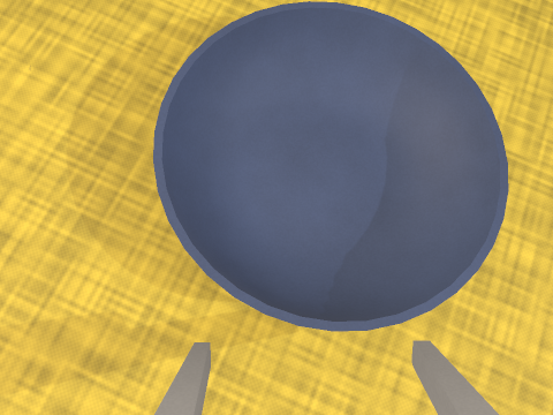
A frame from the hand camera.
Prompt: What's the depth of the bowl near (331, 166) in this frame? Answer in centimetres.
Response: The camera is 19.8 cm from the bowl near (331, 166).

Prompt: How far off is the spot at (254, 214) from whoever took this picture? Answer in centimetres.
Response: I'd say 18.8 cm.

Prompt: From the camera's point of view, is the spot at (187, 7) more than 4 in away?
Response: yes

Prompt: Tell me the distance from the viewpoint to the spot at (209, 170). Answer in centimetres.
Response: The depth is 18.5 cm.

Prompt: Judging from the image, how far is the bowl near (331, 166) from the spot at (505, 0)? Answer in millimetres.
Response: Just about 132 mm.

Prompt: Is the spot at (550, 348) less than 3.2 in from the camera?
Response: no

